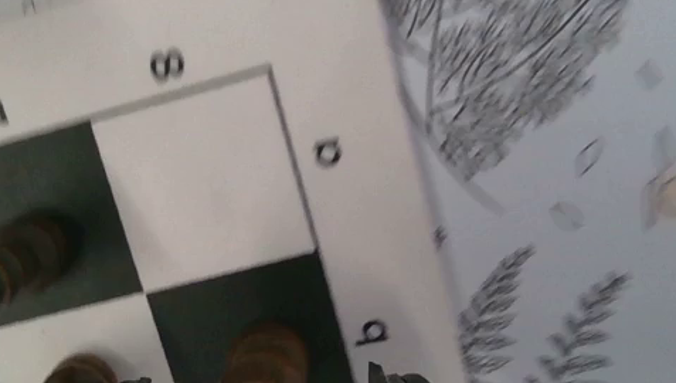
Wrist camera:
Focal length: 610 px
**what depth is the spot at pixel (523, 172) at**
Around 12.5 cm.

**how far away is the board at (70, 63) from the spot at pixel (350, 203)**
Around 6.1 cm.

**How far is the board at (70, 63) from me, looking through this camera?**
Around 11.3 cm.

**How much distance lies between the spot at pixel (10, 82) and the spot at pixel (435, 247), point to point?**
Around 9.0 cm.

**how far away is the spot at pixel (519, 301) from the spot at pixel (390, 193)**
Around 3.5 cm.

